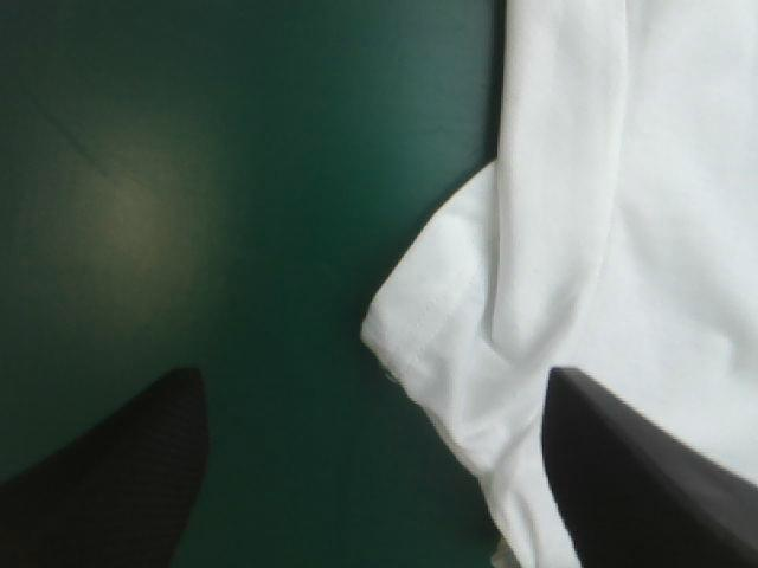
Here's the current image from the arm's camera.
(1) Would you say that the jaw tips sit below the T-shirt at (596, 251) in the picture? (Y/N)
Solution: Y.
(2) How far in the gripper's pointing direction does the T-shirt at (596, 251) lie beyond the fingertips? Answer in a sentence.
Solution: Along the tool axis, the T-shirt sits beyond the tool tip by 0.084 meters.
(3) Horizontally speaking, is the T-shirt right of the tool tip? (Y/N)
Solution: Y
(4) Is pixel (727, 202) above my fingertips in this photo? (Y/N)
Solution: Y.
